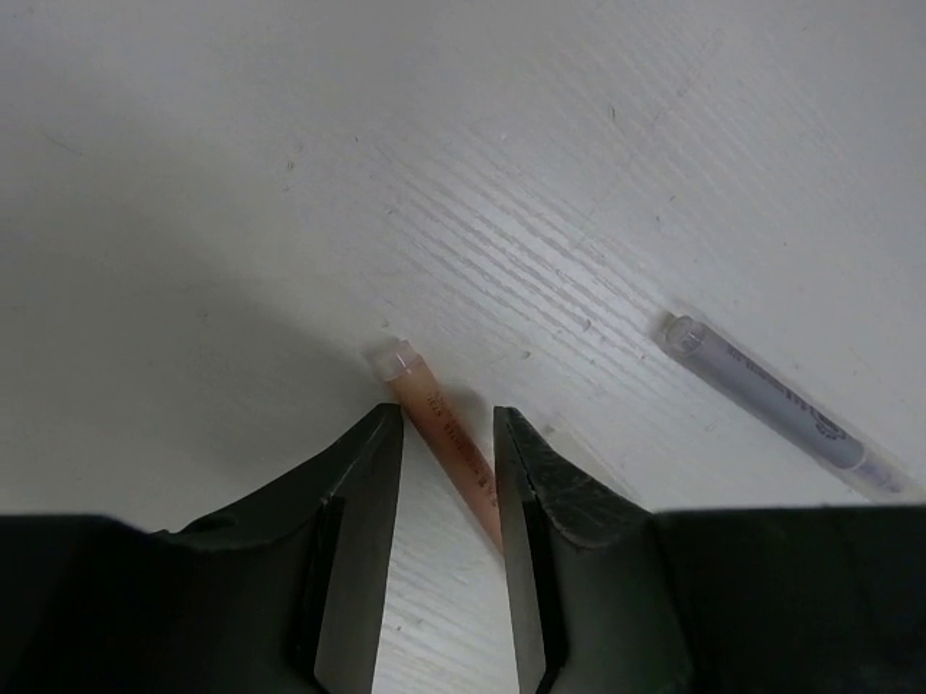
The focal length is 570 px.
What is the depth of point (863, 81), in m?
0.167
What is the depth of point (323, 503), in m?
0.083
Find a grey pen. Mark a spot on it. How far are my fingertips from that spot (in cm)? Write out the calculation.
Where the fingertips would meet: at (444, 416), depth ≈ 14.9 cm
Grey pen: at (689, 343), depth ≈ 16.1 cm
Ahead = object depth - fingertip depth = 16.1 - 14.9 = 1.2 cm
Right of the fingertips ≈ 6.9 cm
Down from the fingertips ≈ -2.0 cm
Total distance = sqrt(ahead^2 + right^2 + down^2) = sqrt(1.2^2 + 6.9^2 + (-2.0)^2) = 7.3 cm
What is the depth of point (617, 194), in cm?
15.4
